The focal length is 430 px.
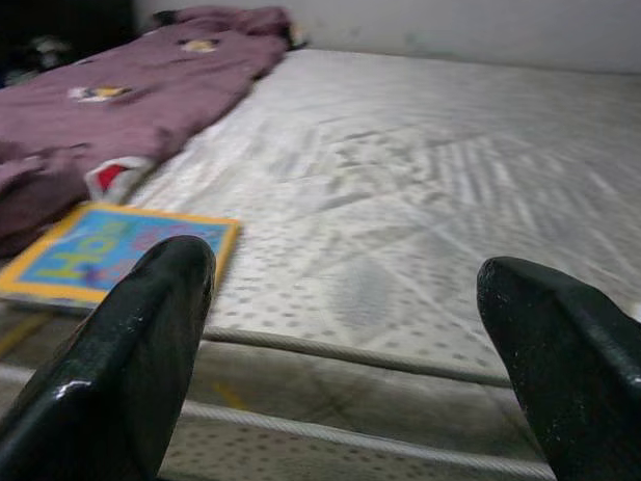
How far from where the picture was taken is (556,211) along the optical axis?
55.6cm

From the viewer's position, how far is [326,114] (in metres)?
0.841

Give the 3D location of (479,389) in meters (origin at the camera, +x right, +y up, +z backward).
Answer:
(0.123, -0.115, -0.324)

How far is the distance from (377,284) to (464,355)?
0.107 metres

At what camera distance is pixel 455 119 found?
0.854 m

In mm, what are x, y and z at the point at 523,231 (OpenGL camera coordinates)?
(245, 11, -508)

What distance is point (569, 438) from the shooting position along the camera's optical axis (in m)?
0.066

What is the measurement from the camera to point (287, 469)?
386mm

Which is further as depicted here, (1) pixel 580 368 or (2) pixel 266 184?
(2) pixel 266 184

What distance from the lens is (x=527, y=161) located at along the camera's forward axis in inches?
27.41

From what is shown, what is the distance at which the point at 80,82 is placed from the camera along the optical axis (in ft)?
2.909

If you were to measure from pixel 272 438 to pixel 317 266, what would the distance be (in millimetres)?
166

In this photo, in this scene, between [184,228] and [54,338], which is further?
[184,228]

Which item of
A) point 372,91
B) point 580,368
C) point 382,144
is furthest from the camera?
point 372,91

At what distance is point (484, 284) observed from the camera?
3.94 inches

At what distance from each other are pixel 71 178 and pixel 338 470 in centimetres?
41.3

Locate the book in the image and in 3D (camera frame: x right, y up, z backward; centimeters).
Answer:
(101, 254), at (-21.6, -1.3, -41.3)
